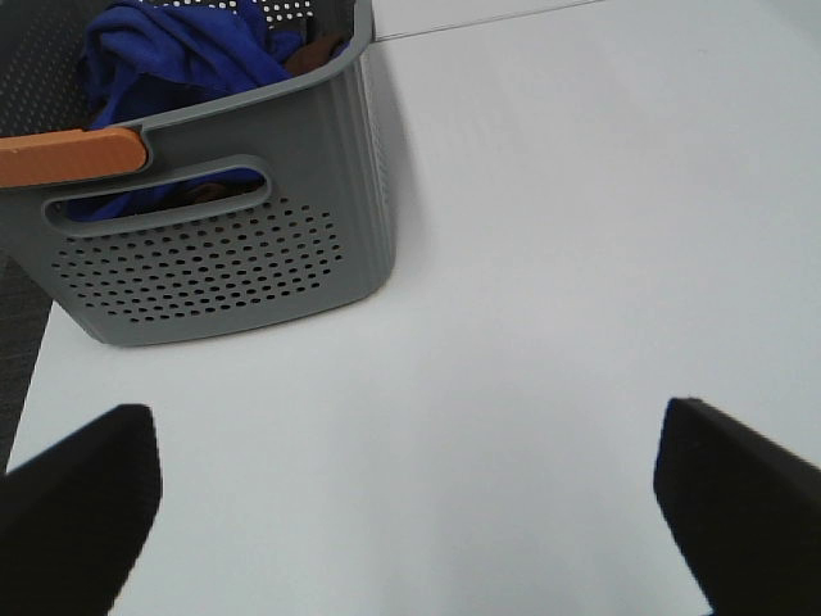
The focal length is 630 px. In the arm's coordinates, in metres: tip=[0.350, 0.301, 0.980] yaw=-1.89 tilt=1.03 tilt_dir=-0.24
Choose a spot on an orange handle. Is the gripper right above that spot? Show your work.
Orange handle: at (72, 154)
Going straight down, the gripper lands: below the picture
Gap right in the picture ≈ -0.170 m
Gap up in the picture ≈ 0.185 m
Picture right, in the arm's axes = (cos(yaw), sin(yaw)) = (cos(-1.89), sin(-1.89)) = (-0.314, -0.949)
Picture up, in the arm's axes = (-sin(yaw), cos(yaw)) = (0.949, -0.314)
Move = gap right × picture right + gap up × picture up = -0.170 × (-0.314, -0.949) + 0.185 × (0.949, -0.314) = (0.229, 0.103) m
New position = tip + move = (0.350, 0.301) + (0.229, 0.103) = (0.579, 0.404) m
Length of the move = √(0.229² + 0.103²) = 0.251 m
Lined up (within 0.02 m)? 0.251 ≥ 0.02, so no
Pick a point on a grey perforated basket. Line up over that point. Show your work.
Grey perforated basket: at (220, 265)
Going straight down, the gripper lands: below the picture
Gap right in the picture ≈ -0.136 m
Gap up in the picture ≈ 0.202 m
Picture right, in the arm's axes = (cos(yaw), sin(yaw)) = (cos(-1.89), sin(-1.89)) = (-0.314, -0.949)
Picture up, in the arm's axes = (-sin(yaw), cos(yaw)) = (0.949, -0.314)
Move = gap right × picture right + gap up × picture up = -0.136 × (-0.314, -0.949) + 0.202 × (0.949, -0.314) = (0.234, 0.066) m
New position = tip + move = (0.350, 0.301) + (0.234, 0.066) = (0.584, 0.367) m
Length of the move = √(0.234² + 0.066²) = 0.243 m
Already lined up (within 0.02 m)? 0.243 ≥ 0.02, so no
